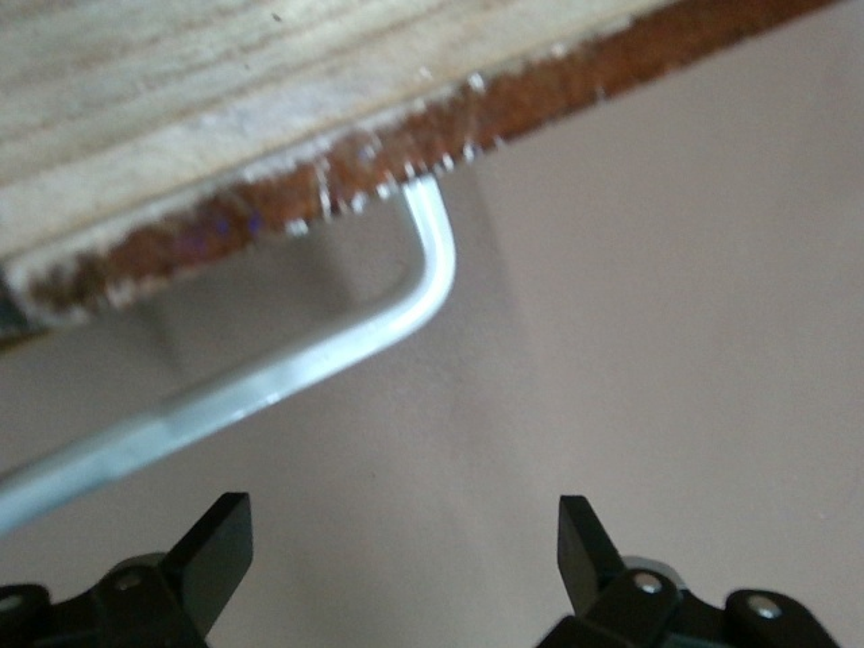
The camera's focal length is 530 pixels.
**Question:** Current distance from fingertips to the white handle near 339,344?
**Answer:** Estimated at 2.4 in.

